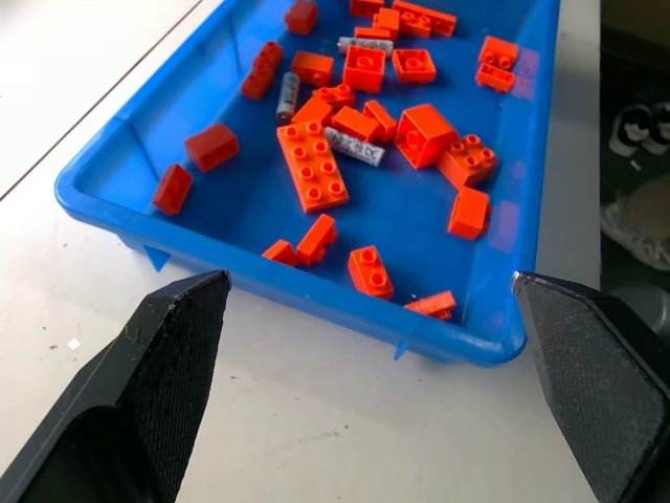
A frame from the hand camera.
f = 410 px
Tell me the coordinates of the grey-silver battery in the camera's frame of reference, where the axes are x forward, y left, z up, in centimeters.
(28.0, -0.4, 7.7)
